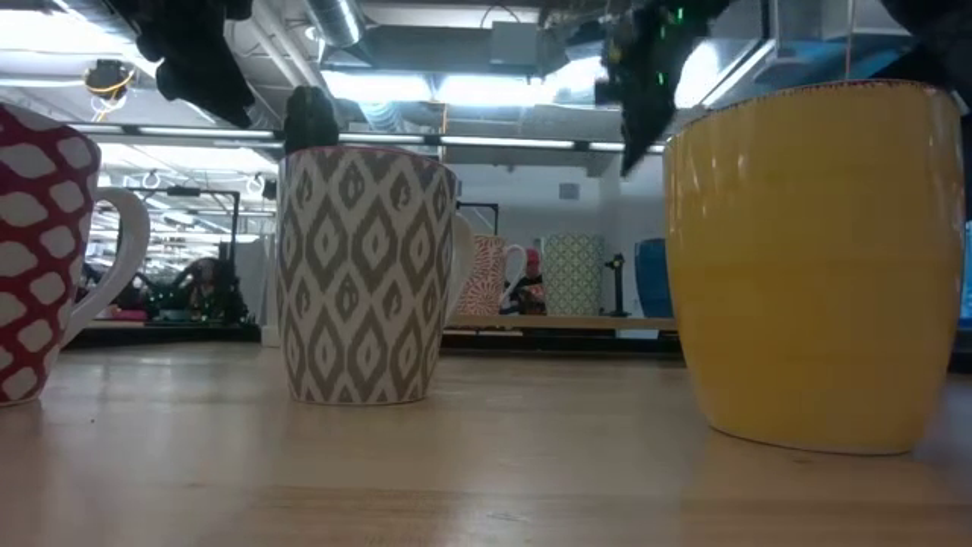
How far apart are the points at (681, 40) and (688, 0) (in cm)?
4.6
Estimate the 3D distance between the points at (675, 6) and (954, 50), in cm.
31.1
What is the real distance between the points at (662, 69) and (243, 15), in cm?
50.9
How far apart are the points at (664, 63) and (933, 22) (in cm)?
27.6
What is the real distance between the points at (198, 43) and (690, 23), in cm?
57.5
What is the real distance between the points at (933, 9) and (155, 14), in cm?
66.1
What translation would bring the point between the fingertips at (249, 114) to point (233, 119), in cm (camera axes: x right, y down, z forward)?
-2.3, 0.0, 1.4
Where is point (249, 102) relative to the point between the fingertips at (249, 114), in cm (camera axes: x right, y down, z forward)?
1.1, -0.3, -2.4
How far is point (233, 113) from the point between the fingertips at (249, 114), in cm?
2.8
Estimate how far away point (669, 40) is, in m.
0.66
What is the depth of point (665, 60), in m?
0.66
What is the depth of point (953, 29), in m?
0.44
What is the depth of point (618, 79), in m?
0.67
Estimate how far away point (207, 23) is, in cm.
41.3
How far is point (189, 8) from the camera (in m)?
0.40
